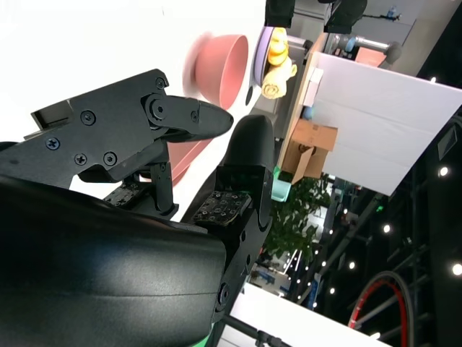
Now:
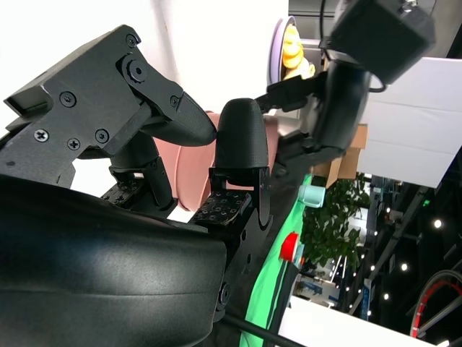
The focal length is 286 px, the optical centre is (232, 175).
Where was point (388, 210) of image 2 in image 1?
[345, 211]
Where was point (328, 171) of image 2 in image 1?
[296, 168]
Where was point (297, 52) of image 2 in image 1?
[282, 50]
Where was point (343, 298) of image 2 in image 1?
[293, 290]
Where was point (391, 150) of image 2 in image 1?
[356, 155]
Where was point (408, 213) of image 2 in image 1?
[362, 216]
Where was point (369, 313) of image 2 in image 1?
[315, 304]
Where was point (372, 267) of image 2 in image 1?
[324, 263]
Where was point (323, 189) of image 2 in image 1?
[289, 184]
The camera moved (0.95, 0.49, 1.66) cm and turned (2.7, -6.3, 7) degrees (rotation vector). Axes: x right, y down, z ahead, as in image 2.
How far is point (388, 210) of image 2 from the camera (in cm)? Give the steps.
Match in image 1: (345, 211)
Lens distortion: small
With the camera's turn undone = (345, 211) rotated by (-2.7, 6.3, -7) degrees = (389, 210)
Shift in x = 389 - 388 = 1 px, too small to triangulate
Estimated depth ≈ 438.3 cm
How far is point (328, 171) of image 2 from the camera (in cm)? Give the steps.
Match in image 1: (296, 168)
Lens distortion: small
With the camera's turn undone = (296, 168) rotated by (-2.7, 6.3, -7) degrees = (329, 172)
Shift in x = 329 - 328 = 1 px, too small to triangulate
Estimated depth ≈ 185.5 cm
